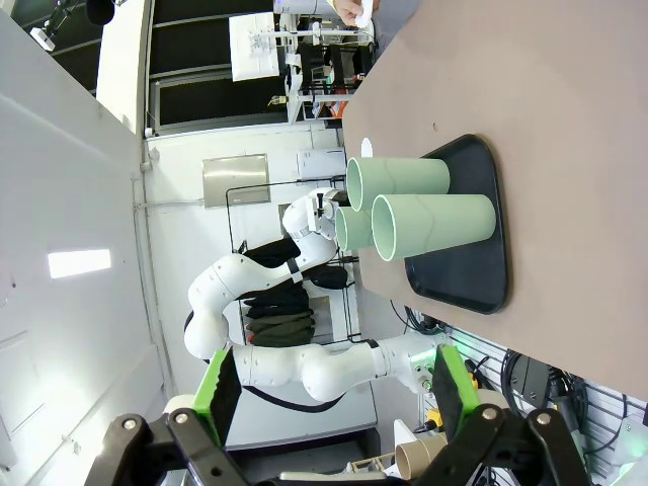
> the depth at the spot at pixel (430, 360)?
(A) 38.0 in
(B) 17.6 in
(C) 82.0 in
(A)
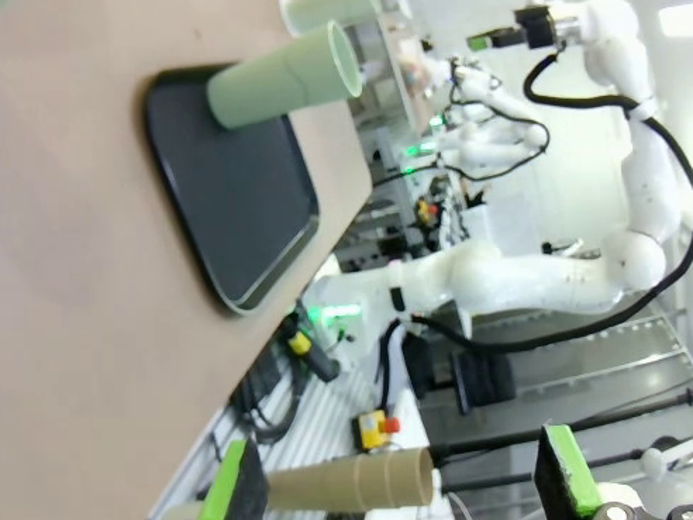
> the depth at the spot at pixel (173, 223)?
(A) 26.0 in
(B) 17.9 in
(B)
